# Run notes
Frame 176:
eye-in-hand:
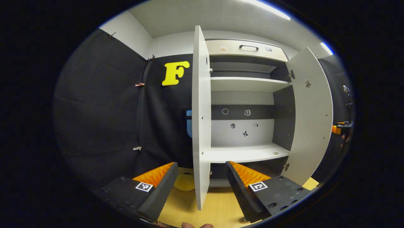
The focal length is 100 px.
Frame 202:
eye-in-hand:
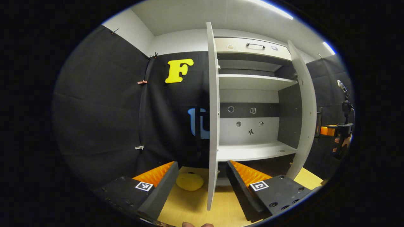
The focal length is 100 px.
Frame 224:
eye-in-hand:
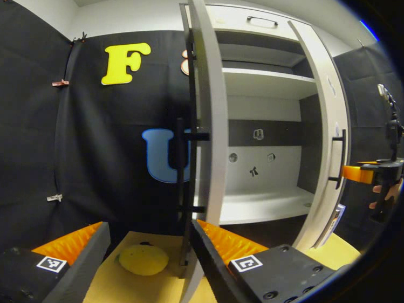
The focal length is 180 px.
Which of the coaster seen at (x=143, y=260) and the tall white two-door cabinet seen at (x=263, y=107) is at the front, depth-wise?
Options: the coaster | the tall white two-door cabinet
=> the coaster
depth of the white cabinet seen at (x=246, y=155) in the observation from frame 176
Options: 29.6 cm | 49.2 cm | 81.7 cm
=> 49.2 cm
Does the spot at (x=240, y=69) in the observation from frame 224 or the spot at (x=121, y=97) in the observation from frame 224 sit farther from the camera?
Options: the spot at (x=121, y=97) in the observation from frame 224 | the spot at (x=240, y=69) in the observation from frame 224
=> the spot at (x=121, y=97) in the observation from frame 224
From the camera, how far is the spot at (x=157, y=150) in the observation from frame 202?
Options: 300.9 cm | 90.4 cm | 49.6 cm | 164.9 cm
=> 90.4 cm
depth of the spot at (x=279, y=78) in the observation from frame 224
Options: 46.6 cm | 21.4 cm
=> 46.6 cm
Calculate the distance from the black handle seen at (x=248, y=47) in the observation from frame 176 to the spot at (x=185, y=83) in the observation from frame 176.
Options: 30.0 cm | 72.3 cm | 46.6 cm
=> 72.3 cm
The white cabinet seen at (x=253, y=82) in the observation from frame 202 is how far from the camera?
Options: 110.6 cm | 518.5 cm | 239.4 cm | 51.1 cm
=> 51.1 cm
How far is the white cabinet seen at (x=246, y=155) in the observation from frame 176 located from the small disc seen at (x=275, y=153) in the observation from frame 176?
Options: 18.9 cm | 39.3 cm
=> 18.9 cm
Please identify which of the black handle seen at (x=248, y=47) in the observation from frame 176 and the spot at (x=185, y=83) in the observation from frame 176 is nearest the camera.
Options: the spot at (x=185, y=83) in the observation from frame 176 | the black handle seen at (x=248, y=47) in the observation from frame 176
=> the black handle seen at (x=248, y=47) in the observation from frame 176
